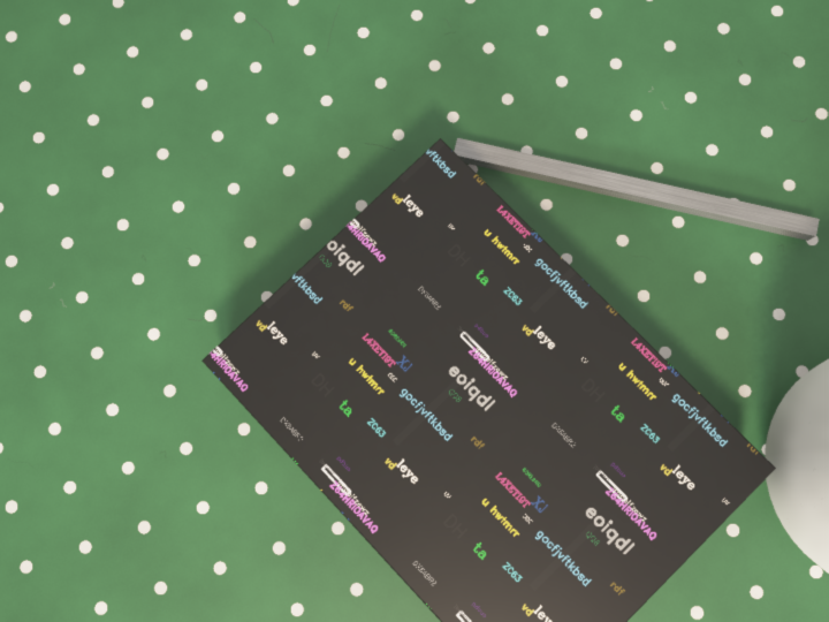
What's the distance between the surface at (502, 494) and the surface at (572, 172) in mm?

Around 183 mm

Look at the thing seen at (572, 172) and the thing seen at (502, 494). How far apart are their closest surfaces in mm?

Around 8 mm

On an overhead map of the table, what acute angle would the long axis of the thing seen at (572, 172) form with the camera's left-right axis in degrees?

Around 14°

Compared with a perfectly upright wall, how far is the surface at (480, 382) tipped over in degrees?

Around 90°

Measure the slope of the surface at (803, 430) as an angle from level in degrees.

Around 87°

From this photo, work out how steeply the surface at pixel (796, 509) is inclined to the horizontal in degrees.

Around 85°

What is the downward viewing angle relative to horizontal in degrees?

Around 81°

